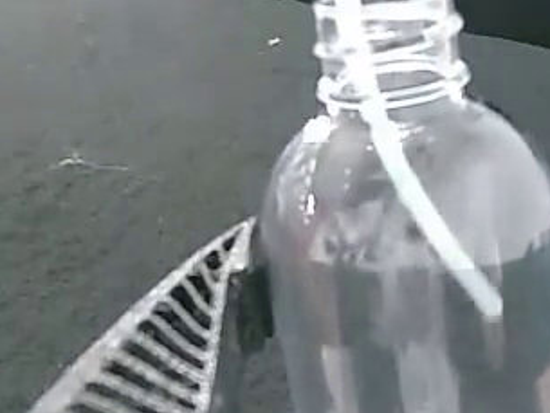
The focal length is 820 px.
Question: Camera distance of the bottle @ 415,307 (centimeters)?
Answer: roughly 11.3 cm

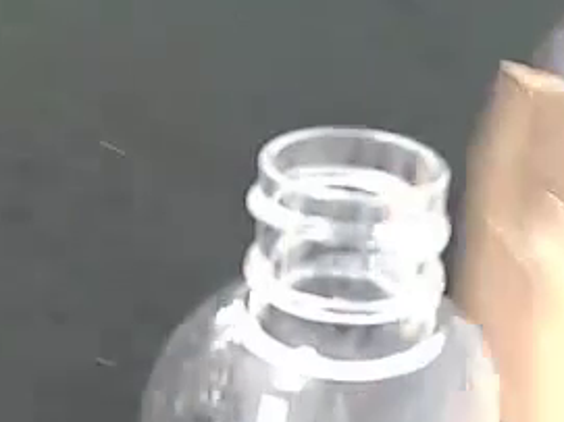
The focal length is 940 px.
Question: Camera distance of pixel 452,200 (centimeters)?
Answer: roughly 36.8 cm

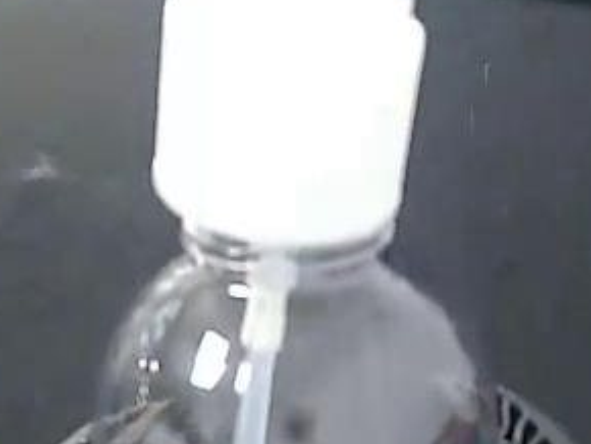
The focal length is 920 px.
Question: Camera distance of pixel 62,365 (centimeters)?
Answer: roughly 24.7 cm

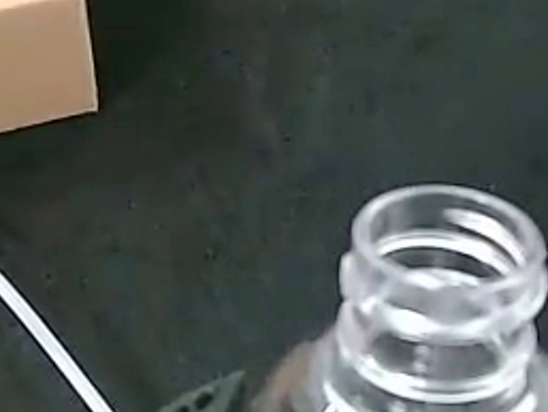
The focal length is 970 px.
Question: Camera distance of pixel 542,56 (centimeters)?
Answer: roughly 25.6 cm

